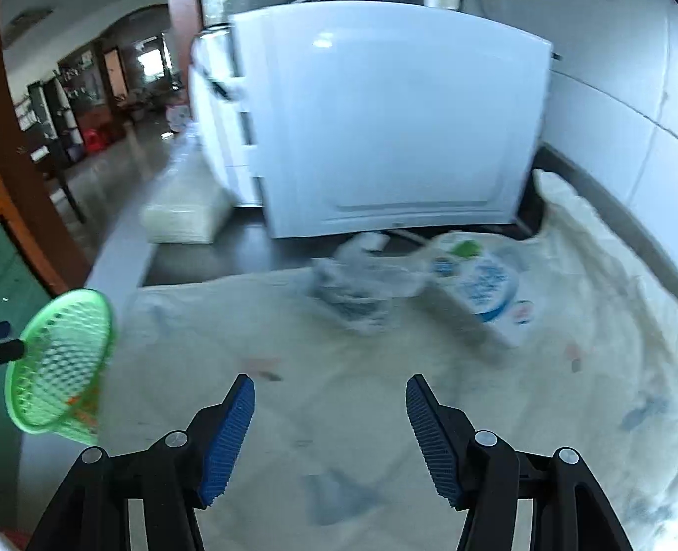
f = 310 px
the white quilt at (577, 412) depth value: 180 millimeters
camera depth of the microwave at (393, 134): 253 millimeters
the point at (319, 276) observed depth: 236 millimeters
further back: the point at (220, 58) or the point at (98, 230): the point at (98, 230)
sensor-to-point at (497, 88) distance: 219 millimeters
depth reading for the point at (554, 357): 220 millimeters
